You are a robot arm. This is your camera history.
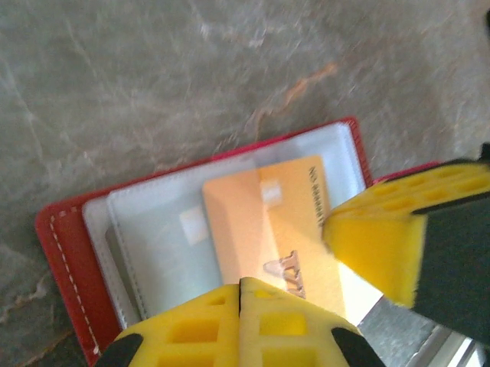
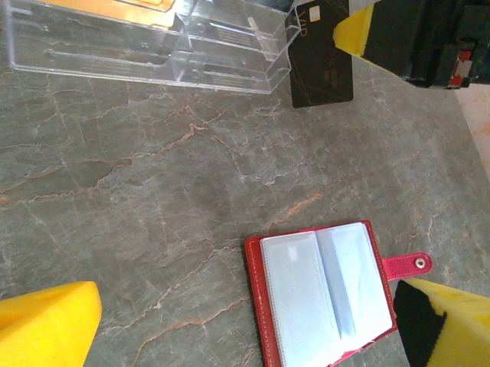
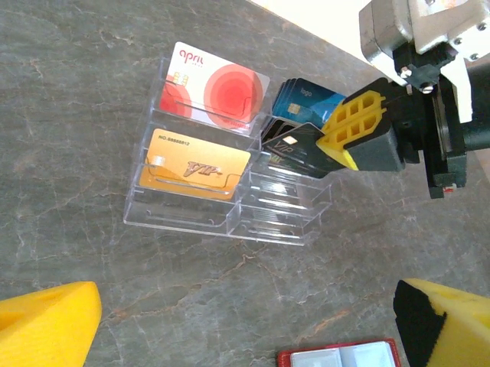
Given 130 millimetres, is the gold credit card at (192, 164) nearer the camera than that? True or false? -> False.
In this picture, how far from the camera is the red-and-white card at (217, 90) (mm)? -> 253 millimetres.
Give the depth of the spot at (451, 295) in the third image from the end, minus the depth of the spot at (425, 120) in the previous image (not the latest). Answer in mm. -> -399 millimetres.
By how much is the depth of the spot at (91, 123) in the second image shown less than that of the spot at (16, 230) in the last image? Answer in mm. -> 40 millimetres.
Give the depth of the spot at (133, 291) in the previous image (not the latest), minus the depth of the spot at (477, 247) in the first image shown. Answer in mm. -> 73 millimetres.
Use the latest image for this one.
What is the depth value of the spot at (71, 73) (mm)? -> 298 millimetres.
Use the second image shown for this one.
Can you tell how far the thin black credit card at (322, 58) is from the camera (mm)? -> 252 millimetres.
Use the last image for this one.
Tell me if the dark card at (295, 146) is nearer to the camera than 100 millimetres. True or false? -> False.
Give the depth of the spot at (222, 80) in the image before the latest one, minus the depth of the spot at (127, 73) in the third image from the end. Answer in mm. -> 152 millimetres.
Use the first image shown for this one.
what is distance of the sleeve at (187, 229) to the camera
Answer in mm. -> 96 millimetres.
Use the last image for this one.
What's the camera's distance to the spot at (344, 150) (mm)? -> 228 millimetres.
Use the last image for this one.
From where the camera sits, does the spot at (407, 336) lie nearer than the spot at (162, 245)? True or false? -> True.
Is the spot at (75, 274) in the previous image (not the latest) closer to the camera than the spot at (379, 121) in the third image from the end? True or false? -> True.
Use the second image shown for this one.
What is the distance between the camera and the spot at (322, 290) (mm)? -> 233 millimetres.
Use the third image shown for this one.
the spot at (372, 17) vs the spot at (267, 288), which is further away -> The spot at (267, 288).
